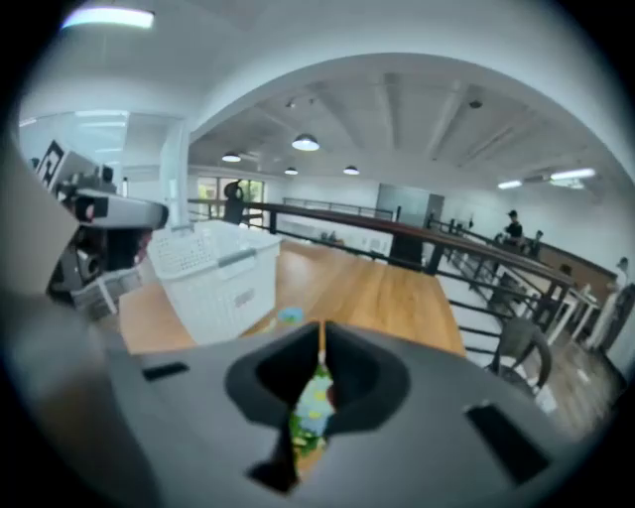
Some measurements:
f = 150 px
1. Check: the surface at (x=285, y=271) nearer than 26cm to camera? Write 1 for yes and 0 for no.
0
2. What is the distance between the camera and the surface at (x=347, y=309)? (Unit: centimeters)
43.9cm
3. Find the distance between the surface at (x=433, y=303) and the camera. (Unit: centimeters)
47.9cm
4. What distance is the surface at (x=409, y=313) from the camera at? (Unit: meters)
0.430m
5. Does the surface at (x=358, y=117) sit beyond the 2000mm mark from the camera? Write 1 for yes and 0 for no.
1
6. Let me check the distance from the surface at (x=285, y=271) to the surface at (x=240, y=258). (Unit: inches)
14.8in
